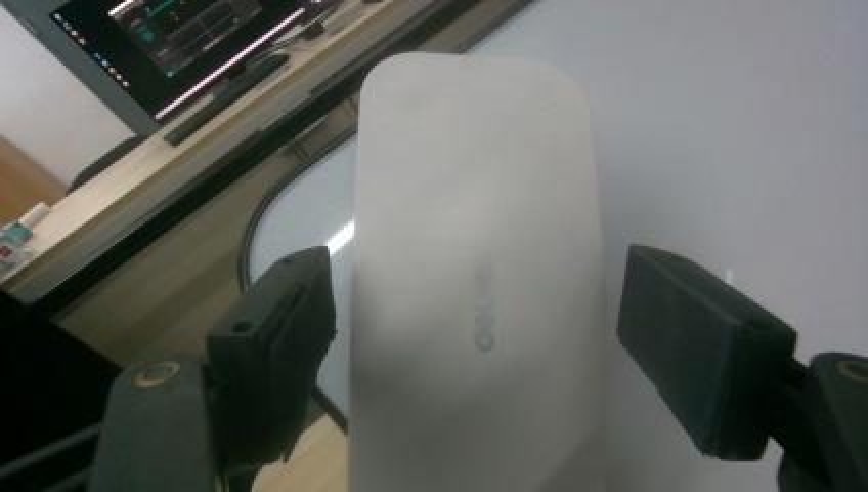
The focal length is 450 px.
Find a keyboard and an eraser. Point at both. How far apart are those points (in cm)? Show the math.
Keyboard: pixel (228, 99), depth ~ 141.6 cm
Eraser: pixel (471, 257), depth ~ 9.5 cm
Offset in the image plane ~ 81.8 cm
Depth offset = 141.6 - 9.5 = 132.1 cm
Total distance = sqrt(offset in the image plane**2 + depth offset**2) = sqrt(81.8**2 + 132.1**2) = 155.4 cm
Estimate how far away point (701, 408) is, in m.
0.070
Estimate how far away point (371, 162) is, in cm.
9.9
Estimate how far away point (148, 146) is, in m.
1.507
